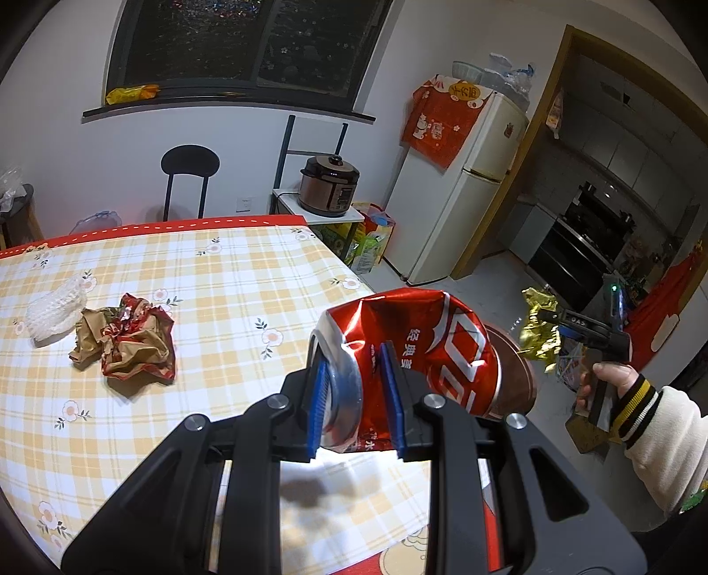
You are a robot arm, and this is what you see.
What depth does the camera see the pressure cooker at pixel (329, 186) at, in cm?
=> 118.2
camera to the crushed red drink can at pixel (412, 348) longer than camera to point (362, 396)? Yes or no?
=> Yes
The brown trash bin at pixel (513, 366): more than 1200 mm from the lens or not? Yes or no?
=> No
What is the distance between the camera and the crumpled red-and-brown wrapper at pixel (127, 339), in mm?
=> 223
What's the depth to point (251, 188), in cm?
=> 134.9
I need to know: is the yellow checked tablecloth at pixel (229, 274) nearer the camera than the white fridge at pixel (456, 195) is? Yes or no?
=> Yes
